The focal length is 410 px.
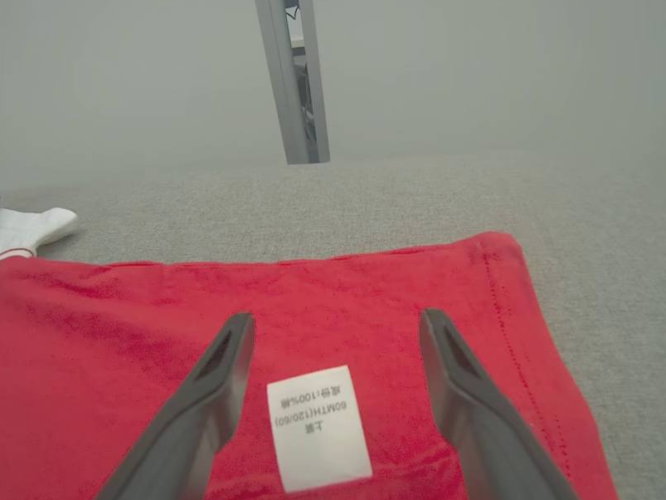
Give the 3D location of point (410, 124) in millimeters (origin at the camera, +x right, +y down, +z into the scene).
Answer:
(112, -182, 613)

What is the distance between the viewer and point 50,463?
0.425 ft

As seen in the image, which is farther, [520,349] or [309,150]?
[309,150]

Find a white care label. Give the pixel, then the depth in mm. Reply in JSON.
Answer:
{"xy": [318, 428], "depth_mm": 109}

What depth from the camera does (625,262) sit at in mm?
200

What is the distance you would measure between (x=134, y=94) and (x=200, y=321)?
55.9 cm

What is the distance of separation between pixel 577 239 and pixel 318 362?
157 mm

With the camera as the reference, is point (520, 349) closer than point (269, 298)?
Yes

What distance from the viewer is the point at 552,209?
247mm

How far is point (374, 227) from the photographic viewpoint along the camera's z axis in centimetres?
24.7

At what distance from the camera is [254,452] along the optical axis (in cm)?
12.8

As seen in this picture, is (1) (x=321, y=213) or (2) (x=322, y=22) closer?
(1) (x=321, y=213)

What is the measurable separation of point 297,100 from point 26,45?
1.284ft

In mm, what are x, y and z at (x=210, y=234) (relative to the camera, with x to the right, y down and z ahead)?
(-77, -9, 257)

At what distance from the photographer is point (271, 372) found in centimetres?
15.7

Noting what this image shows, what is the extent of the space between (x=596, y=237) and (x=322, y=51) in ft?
1.533

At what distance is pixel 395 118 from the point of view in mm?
612

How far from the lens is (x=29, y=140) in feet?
2.208
